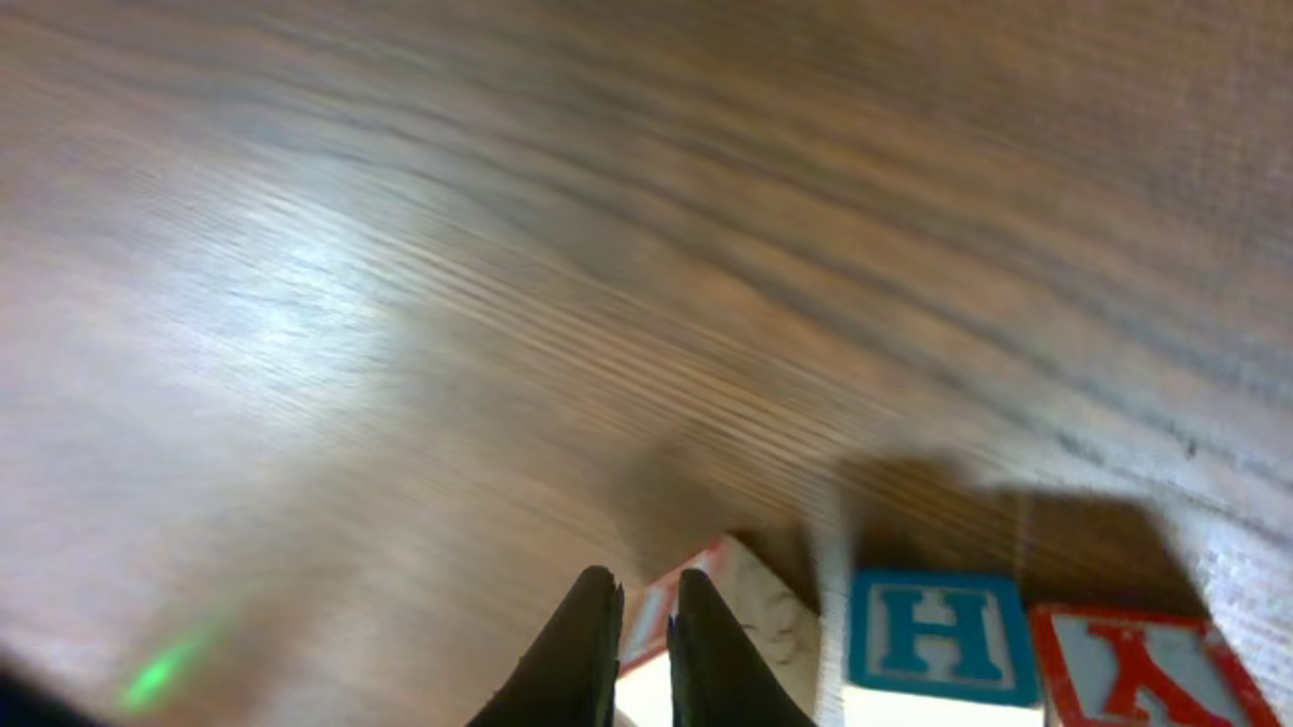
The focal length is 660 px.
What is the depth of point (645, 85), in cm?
11.1
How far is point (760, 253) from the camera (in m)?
0.116
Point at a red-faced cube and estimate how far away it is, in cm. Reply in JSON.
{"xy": [1138, 667], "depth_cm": 10.8}
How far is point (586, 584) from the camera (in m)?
0.085
